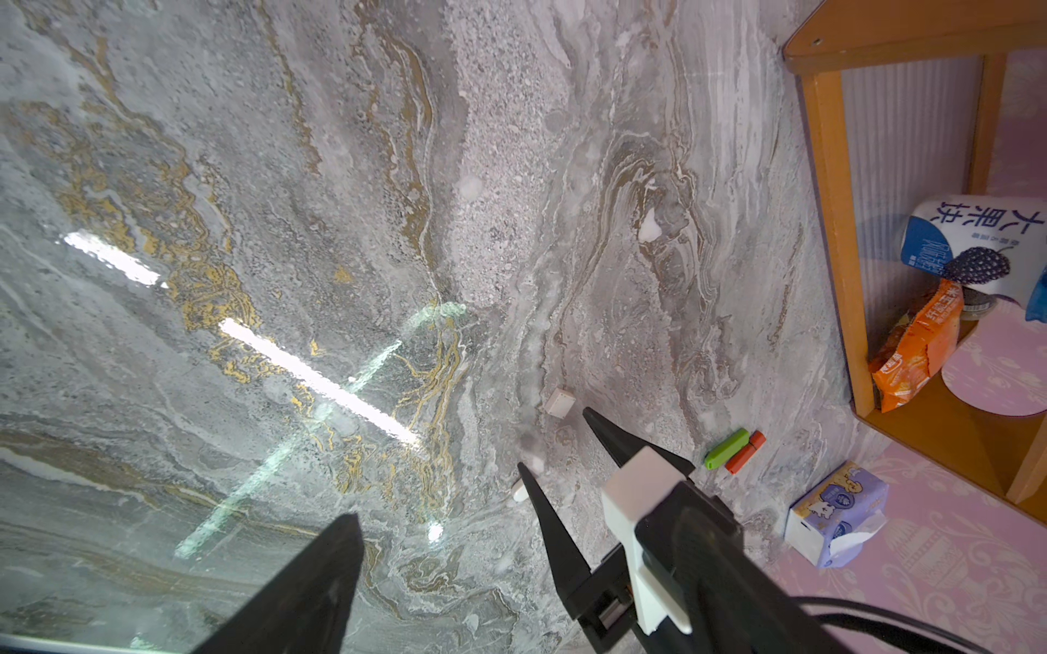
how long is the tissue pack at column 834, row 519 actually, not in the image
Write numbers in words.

Sixteen centimetres.

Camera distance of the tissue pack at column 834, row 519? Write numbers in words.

Fifty-four centimetres.

